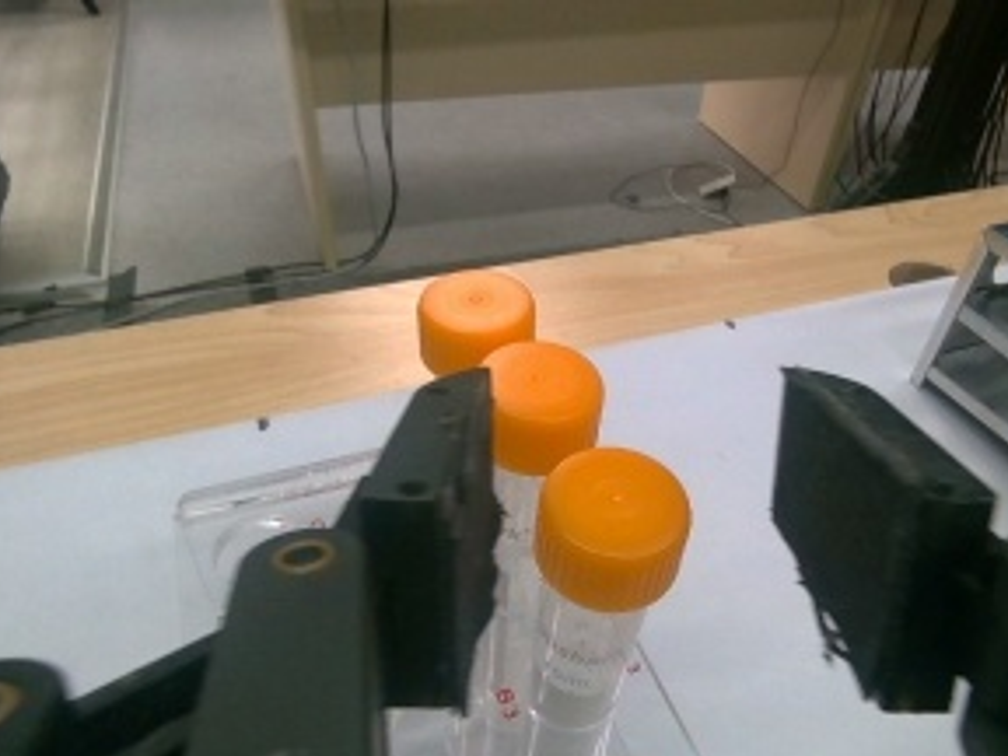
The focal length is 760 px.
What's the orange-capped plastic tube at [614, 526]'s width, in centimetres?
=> 2.0 centimeters
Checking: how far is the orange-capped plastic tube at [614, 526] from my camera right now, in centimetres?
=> 9.8 centimeters
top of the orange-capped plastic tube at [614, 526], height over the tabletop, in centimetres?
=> 12.2 centimeters
